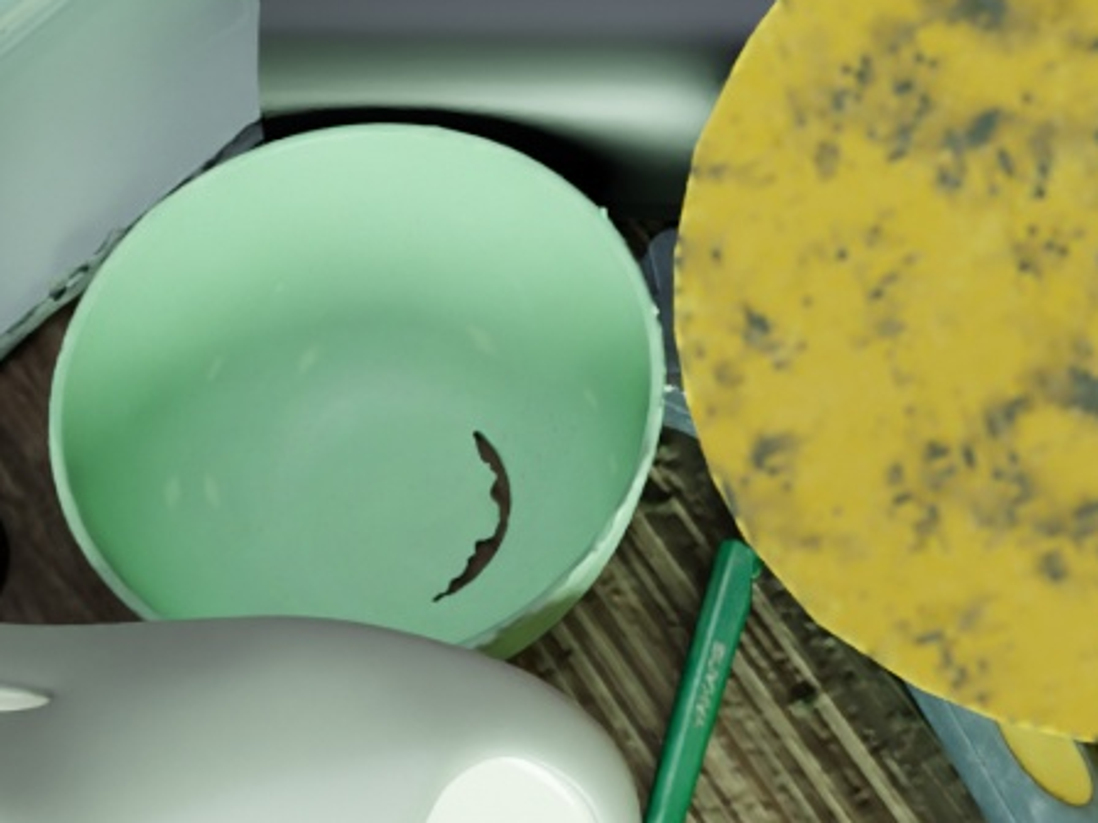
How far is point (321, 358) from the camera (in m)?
0.527
